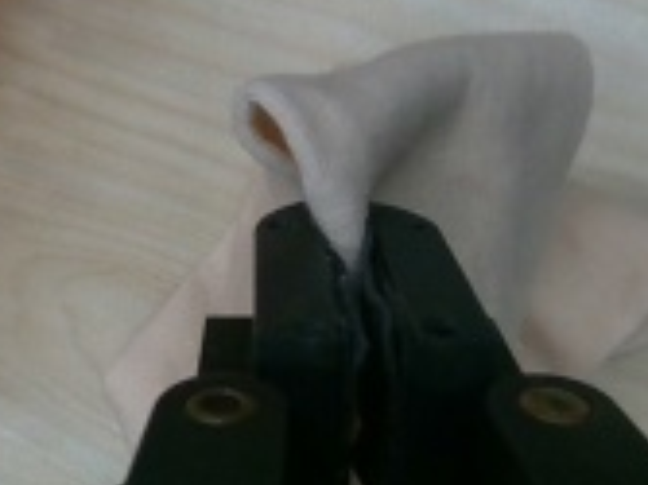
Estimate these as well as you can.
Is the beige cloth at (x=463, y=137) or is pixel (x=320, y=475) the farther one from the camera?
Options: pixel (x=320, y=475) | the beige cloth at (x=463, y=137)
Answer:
the beige cloth at (x=463, y=137)
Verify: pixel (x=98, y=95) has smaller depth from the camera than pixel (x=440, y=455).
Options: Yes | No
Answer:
No
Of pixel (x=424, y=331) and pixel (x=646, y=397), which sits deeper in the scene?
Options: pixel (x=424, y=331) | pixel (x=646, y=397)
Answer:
pixel (x=646, y=397)
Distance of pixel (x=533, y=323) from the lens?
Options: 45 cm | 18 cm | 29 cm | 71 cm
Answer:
18 cm
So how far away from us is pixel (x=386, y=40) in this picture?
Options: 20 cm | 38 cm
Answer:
20 cm
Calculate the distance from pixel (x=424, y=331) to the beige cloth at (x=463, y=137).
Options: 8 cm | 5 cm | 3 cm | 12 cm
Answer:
8 cm
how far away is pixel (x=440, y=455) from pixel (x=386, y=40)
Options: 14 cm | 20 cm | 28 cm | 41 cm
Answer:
14 cm
